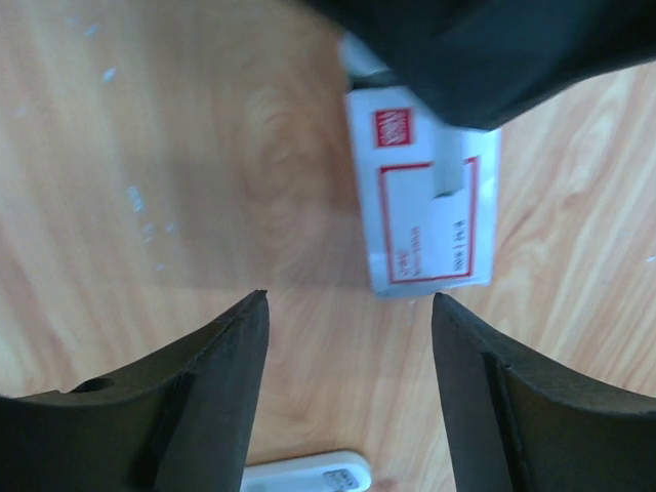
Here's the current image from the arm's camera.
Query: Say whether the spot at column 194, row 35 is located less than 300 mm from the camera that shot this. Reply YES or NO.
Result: YES
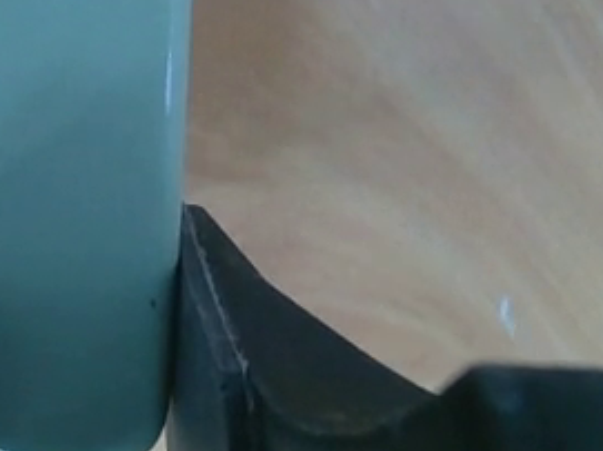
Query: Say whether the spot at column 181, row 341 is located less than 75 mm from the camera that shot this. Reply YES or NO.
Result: NO
